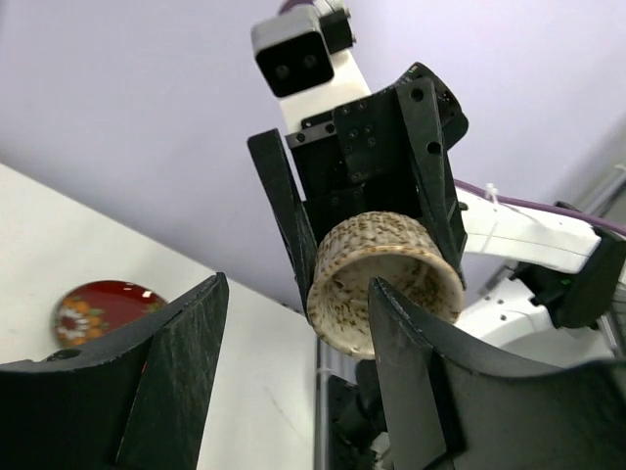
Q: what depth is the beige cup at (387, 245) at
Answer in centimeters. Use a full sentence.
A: The estimated depth of the beige cup from the camera is 16.4 cm.
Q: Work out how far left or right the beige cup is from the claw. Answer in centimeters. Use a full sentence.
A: The sideways correction needed to align the end effector with the beige cup is 3.8 cm right.
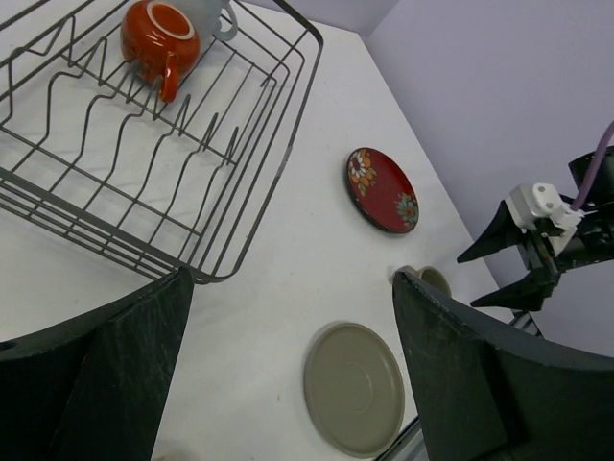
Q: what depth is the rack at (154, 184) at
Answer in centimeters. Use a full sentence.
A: The estimated depth of the rack at (154, 184) from the camera is 39.8 cm.
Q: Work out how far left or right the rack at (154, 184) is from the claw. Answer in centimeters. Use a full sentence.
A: The sideways correction needed to align the end effector with the rack at (154, 184) is 15.7 cm left.
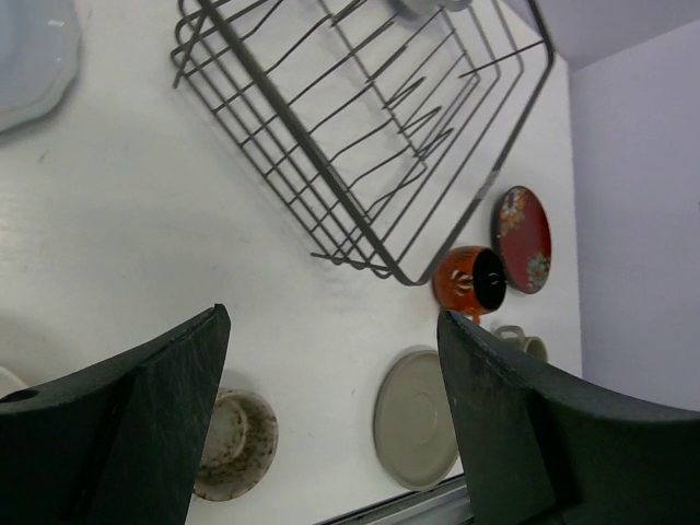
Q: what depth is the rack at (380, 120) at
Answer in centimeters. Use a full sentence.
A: The estimated depth of the rack from the camera is 46.4 cm.
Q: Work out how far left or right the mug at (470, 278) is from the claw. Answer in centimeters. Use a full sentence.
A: The sideways correction needed to align the end effector with the mug at (470, 278) is 13.5 cm right.
